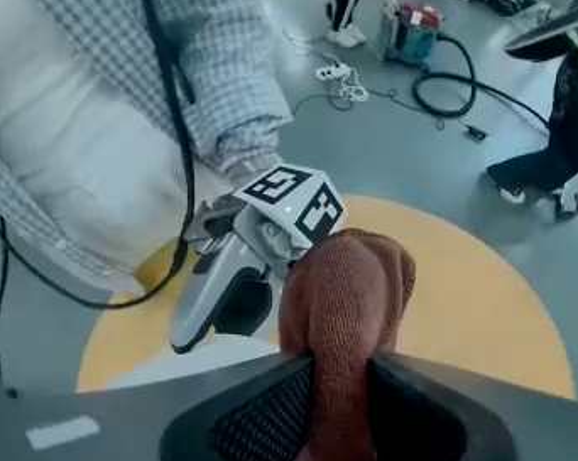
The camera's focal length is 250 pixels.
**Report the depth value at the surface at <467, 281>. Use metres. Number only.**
0.381

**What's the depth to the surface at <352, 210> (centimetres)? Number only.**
46.8

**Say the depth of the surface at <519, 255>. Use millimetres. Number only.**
1011

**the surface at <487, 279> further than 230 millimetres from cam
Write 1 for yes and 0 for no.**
1

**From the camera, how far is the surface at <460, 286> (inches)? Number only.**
15.0

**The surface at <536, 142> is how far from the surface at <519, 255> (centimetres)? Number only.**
92.6

